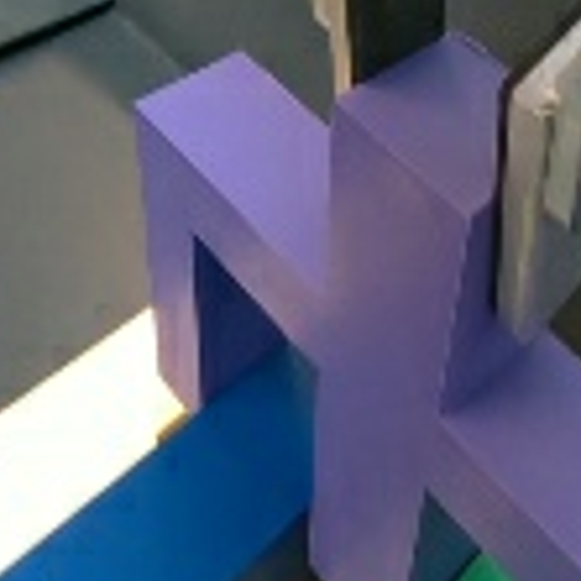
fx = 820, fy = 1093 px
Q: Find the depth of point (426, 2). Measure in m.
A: About 0.142 m.
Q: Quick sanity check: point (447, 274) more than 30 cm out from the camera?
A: No.
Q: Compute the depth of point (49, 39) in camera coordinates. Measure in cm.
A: It's about 48.4 cm away.
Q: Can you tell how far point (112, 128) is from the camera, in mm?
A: It's 435 mm away.
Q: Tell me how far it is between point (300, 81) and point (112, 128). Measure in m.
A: Straight line: 0.101 m.
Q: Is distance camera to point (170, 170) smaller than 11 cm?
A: No.
